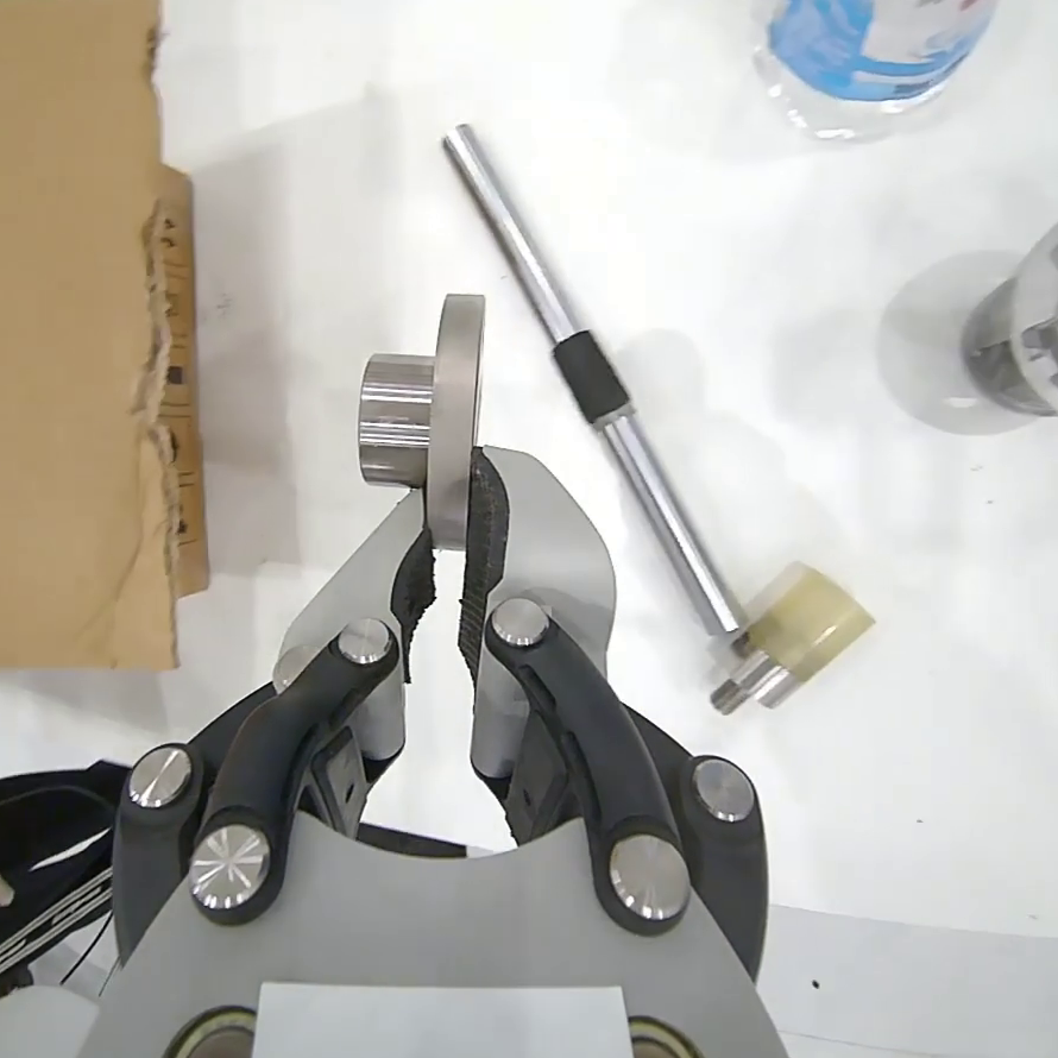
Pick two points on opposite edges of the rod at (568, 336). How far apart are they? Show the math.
Real size ≈ 23.5 cm
Endpoints: (452, 131), (735, 632)
Size in pixels = √((735 − 452)² + (632 − 131)²) = 575 px
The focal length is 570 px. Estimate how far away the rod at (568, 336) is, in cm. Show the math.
Distance = focal length × real size ÷ size in pixels = 570 × 23.5 ÷ 575 = 23.3 cm
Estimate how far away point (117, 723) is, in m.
0.389
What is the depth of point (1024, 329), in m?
0.129
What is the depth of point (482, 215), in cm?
24.8
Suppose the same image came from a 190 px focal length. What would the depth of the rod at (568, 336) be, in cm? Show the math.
Distance = focal length × real size ÷ size in pixels = 190 × 23.5 ÷ 575 = 7.8 cm
